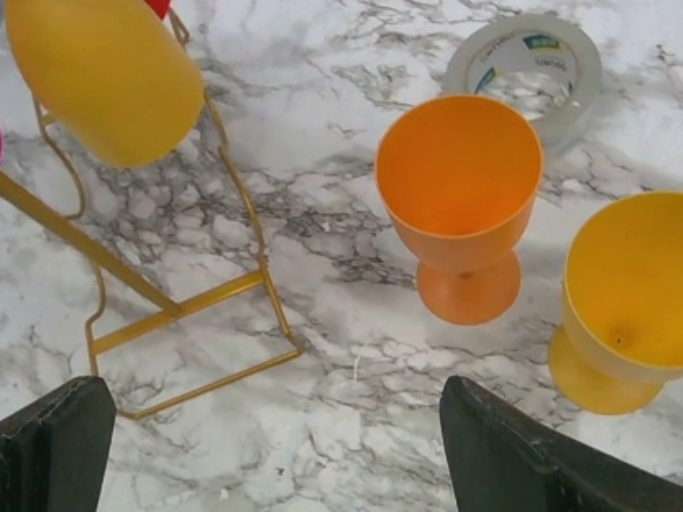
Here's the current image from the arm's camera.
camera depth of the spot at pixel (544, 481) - 8.6 cm
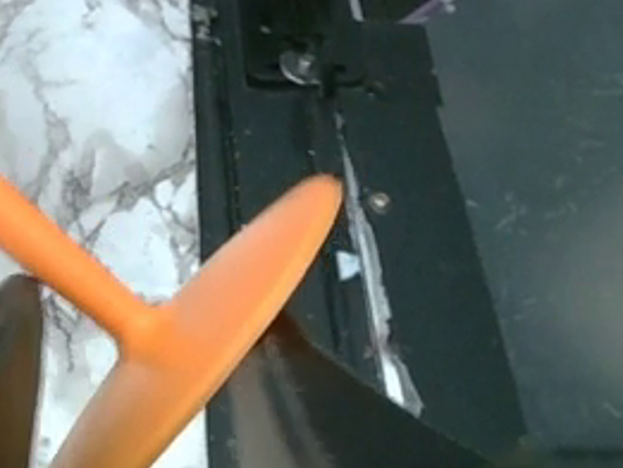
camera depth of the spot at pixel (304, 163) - 51.3 cm
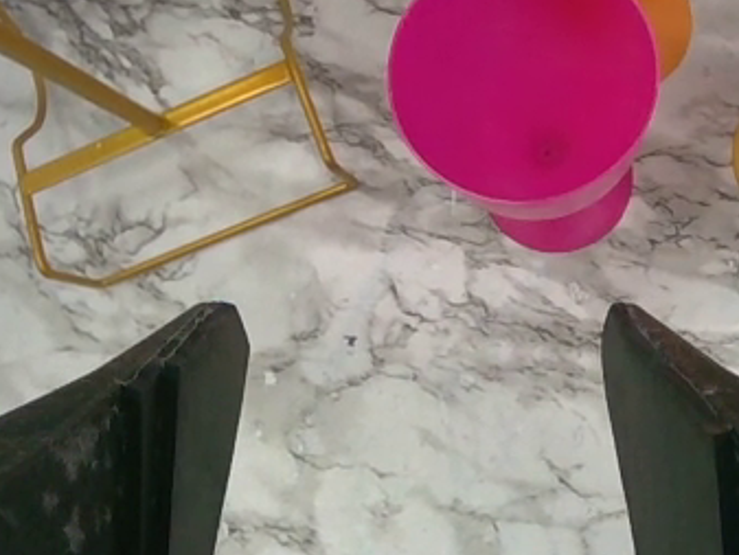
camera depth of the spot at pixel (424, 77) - 28.8 cm
